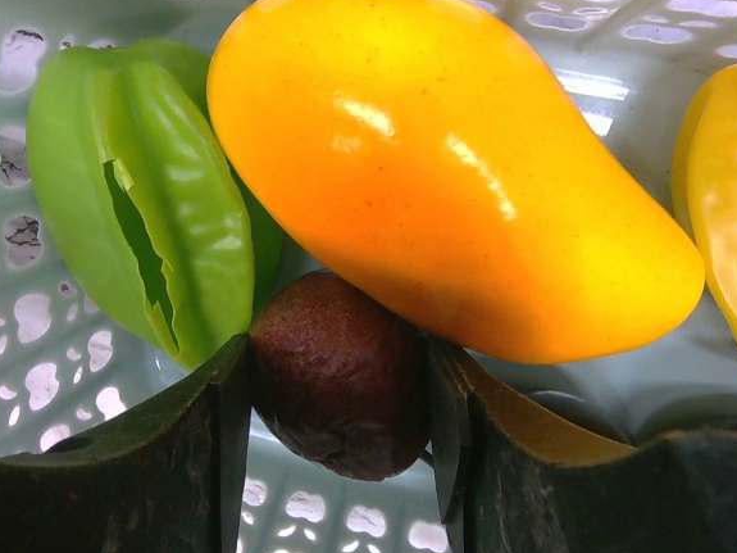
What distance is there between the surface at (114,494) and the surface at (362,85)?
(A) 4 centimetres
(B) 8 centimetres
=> (B)
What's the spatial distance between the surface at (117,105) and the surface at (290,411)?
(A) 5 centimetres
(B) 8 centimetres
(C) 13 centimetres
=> (B)
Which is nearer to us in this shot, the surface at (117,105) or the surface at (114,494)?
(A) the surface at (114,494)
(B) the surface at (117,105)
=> (A)
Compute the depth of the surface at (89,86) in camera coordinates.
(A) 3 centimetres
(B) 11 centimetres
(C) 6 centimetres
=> (B)
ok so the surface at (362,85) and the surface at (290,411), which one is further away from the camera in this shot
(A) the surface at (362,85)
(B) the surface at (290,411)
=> (B)
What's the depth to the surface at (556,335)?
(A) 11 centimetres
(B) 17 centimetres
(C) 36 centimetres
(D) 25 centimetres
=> (A)
